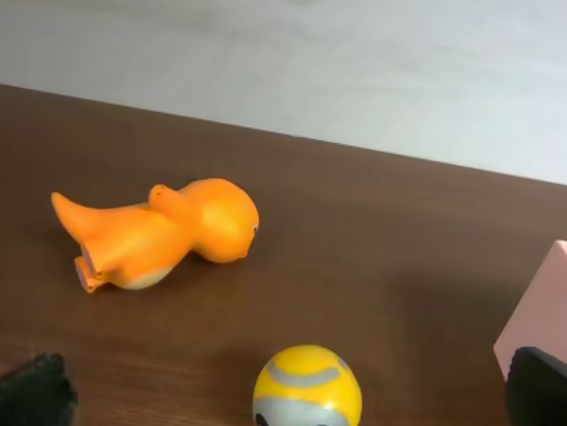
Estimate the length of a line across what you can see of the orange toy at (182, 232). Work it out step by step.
Real size ≈ 12.9 cm
Edge pixels: (79, 242), (257, 226)
Size in the image = √((257 − 79)² + (242 − 226)²) = 179 px
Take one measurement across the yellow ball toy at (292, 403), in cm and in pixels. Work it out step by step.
Real size ≈ 5.7 cm
Edge pixels: (253, 403), (361, 403)
Size in the image = 361 − 253 = 108 px
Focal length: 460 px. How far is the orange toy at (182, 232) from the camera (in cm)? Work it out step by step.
Distance = focal length × real size ÷ size in the image = 460 × 12.9 ÷ 179 = 33.2 cm
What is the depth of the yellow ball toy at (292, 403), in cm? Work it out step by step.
Distance = focal length × real size ÷ size in the image = 460 × 5.7 ÷ 108 = 24.3 cm
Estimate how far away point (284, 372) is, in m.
0.23
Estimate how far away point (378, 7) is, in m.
0.54
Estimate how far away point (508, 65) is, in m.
0.56
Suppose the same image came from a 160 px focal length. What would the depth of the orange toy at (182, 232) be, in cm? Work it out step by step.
Distance = focal length × real size ÷ size in the image = 160 × 12.9 ÷ 179 = 11.5 cm
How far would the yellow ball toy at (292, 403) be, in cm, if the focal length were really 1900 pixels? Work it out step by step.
Distance = focal length × real size ÷ size in the image = 1900 × 5.7 ÷ 108 = 100.3 cm
